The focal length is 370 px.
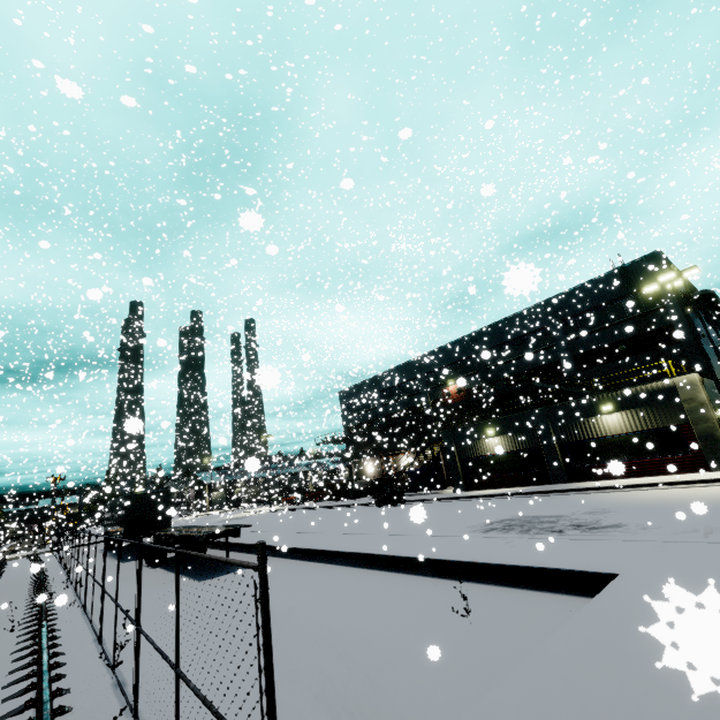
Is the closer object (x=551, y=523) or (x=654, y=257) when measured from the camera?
(x=551, y=523)

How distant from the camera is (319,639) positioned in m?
7.15

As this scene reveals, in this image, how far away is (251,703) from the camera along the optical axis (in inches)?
189

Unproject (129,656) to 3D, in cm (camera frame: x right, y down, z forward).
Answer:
(-433, 558, 697)

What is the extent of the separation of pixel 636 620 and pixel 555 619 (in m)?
1.80

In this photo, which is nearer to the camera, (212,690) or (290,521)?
(212,690)

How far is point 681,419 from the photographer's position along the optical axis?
1965 centimetres

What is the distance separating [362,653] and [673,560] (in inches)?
240

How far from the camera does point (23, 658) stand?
739cm

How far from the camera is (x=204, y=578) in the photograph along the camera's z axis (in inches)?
565

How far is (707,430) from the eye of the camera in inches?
735

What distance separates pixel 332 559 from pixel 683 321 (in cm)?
2843

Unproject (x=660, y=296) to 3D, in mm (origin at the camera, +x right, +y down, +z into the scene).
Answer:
(22213, -4628, 27173)

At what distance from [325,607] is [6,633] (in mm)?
8297

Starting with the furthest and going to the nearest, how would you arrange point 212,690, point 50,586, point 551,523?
point 50,586
point 551,523
point 212,690

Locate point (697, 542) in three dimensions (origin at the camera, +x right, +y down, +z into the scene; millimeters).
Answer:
(7171, 3882, 7844)

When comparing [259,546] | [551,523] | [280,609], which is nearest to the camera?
[259,546]

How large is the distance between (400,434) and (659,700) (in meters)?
43.2

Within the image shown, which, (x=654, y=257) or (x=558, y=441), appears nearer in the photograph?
(x=558, y=441)

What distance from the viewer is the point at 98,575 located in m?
18.0

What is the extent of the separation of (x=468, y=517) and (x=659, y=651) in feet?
46.7

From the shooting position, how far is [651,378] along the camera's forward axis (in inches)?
1071

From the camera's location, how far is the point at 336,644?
6844 mm
